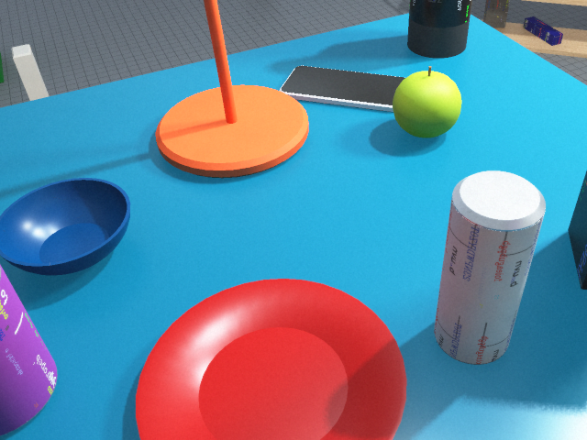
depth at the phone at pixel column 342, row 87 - 69.8 centimetres
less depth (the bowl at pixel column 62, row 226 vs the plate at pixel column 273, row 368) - the plate
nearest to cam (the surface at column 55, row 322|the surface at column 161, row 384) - the surface at column 161, row 384
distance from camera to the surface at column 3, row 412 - 38.8 centimetres
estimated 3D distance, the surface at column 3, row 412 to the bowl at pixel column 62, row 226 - 20.0 centimetres
